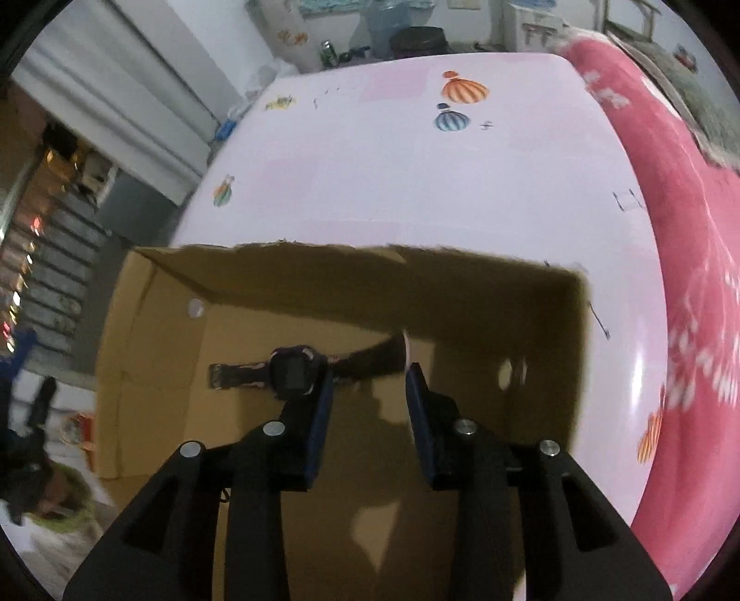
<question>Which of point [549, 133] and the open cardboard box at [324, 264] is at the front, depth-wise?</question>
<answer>open cardboard box at [324, 264]</answer>
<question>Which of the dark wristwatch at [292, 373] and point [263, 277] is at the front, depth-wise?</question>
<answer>point [263, 277]</answer>
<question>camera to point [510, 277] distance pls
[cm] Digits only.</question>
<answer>9.7</answer>
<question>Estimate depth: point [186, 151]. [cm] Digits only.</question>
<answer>104.0</answer>
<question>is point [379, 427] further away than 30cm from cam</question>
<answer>no</answer>
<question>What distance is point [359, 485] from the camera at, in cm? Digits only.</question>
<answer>18.1</answer>
